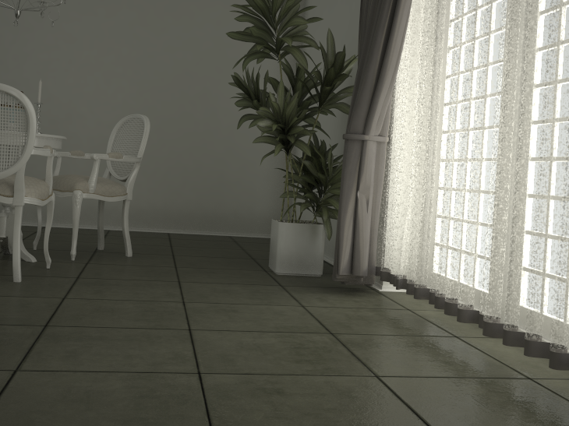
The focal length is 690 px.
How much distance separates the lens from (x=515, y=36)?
105 inches

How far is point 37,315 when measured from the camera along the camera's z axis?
9.80ft

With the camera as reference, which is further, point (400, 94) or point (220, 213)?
point (220, 213)

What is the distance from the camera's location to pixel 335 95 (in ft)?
14.7

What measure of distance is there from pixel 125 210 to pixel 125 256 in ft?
1.10

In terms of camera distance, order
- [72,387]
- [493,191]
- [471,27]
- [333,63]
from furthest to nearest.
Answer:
[333,63] > [471,27] > [493,191] > [72,387]

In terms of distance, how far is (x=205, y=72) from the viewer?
275 inches

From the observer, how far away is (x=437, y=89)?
11.3ft

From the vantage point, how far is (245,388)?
2214 millimetres

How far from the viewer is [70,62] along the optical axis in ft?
22.0

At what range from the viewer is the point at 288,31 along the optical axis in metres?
4.58

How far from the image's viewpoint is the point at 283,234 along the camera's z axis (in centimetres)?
465

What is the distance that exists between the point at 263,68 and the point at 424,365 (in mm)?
4960

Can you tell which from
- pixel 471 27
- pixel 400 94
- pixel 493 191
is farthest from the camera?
pixel 400 94

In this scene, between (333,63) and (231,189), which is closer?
(333,63)

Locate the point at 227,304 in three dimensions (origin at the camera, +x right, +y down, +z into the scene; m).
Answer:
(-0.29, 0.46, 3.54)

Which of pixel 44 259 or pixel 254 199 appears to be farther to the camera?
pixel 254 199

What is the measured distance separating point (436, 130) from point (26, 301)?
216 cm

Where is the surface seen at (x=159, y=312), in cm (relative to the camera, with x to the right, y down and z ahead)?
(-58, 46, 322)

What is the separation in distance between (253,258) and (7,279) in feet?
6.80

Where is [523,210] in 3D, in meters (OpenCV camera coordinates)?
(0.89, -0.01, 2.59)

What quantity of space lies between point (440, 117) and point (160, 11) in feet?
14.0

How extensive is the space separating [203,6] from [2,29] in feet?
6.48
